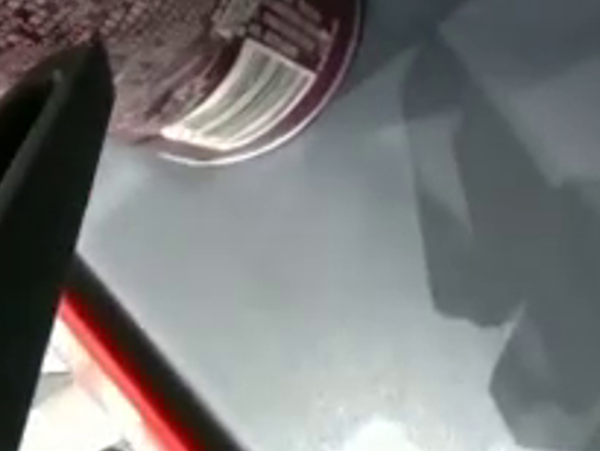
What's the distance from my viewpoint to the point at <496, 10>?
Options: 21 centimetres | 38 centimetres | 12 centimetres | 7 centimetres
21 centimetres
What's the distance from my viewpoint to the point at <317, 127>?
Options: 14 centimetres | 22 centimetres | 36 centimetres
22 centimetres
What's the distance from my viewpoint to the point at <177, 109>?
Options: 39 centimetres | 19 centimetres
19 centimetres
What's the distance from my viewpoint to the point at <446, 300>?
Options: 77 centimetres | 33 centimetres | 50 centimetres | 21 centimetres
21 centimetres
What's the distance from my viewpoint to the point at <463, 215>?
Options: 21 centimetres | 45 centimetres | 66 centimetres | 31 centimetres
21 centimetres
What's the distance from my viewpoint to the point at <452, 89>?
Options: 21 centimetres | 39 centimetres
21 centimetres
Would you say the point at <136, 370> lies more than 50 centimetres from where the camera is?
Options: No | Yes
No
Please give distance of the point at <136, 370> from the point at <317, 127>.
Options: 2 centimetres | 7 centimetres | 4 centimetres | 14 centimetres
7 centimetres
